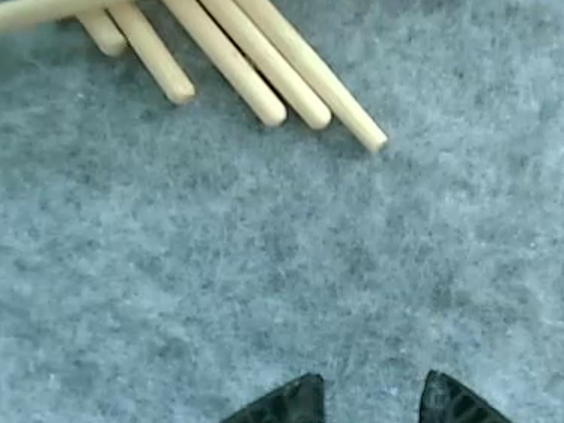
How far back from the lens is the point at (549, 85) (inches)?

Roughly 5.7 in from the viewpoint.

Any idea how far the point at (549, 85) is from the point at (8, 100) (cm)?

~11.5 cm

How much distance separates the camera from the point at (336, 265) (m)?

0.140 m.

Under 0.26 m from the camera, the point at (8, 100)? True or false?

True

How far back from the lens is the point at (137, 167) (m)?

The depth is 0.148 m.

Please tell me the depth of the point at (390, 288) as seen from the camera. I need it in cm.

I'd say 13.7 cm.

